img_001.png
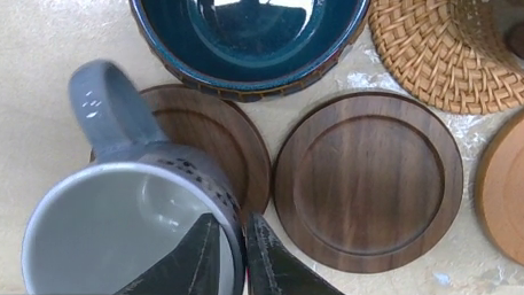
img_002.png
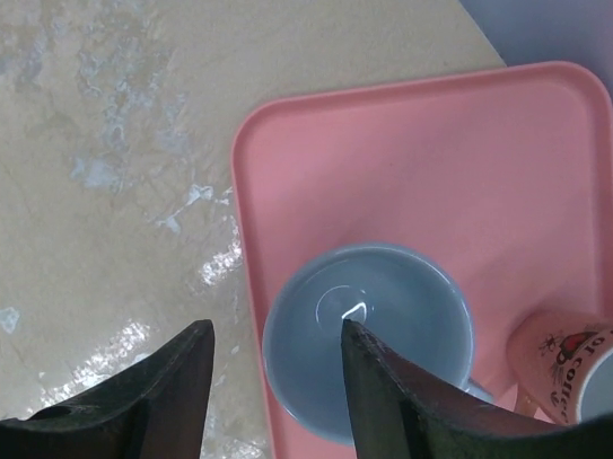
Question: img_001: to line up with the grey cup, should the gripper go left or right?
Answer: left

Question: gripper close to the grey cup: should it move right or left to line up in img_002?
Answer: right

